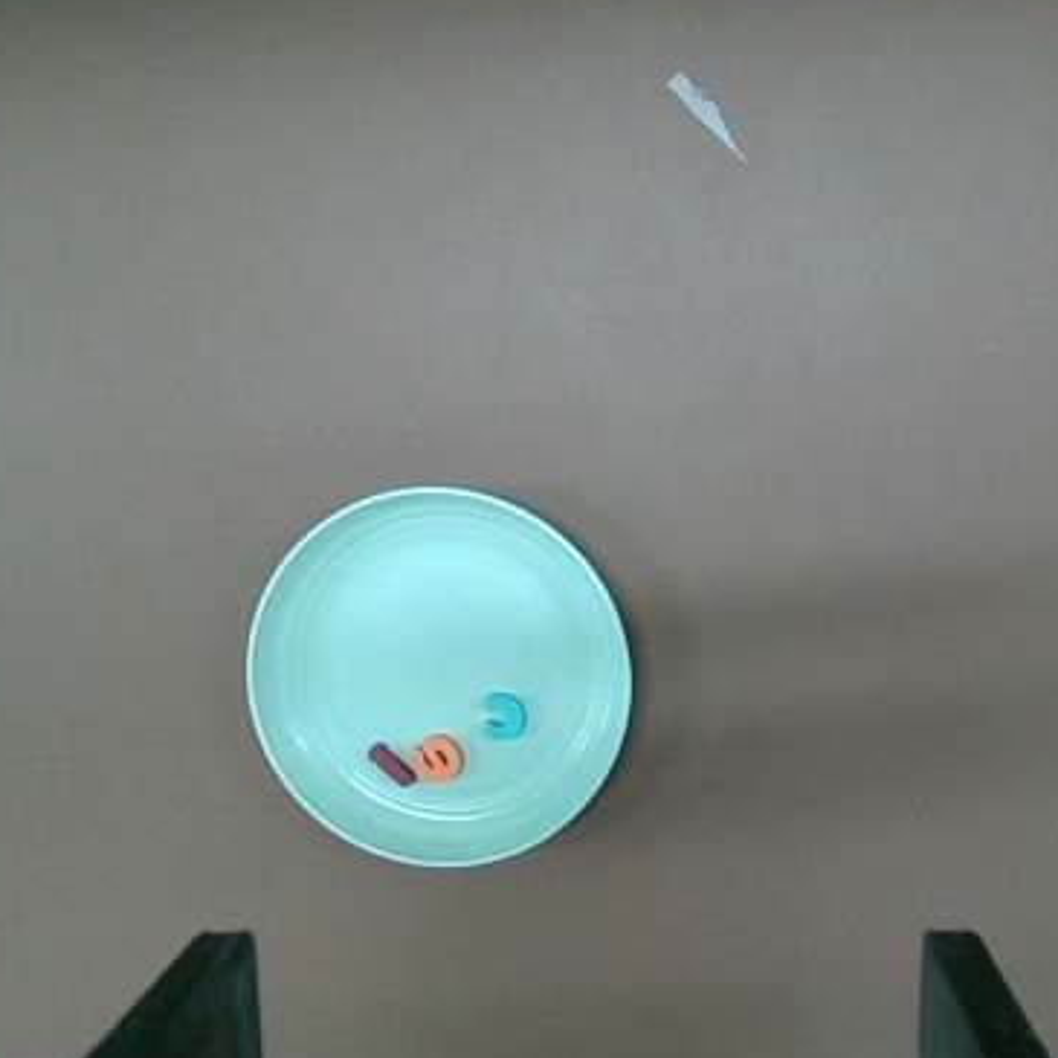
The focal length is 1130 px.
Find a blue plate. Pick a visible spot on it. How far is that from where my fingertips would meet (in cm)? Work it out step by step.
Where the fingertips would meet: at (593, 956), depth: about 16.4 cm
Blue plate: at (427, 604), depth: about 58.6 cm
Ahead = object depth - fingertip depth = 58.6 - 16.4 = 42.2 cm
Right of the fingertips: about -11.3 cm
Down from the fingertips: about -2.4 cm
Straight-line distance = sqrt(ahead^2 + right^2 + down^2) = sqrt(42.2^2 + (-11.3)^2 + (-2.4)^2) = 43.8 cm
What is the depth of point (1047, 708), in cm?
58.2
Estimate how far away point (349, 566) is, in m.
0.58
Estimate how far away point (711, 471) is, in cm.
57.7
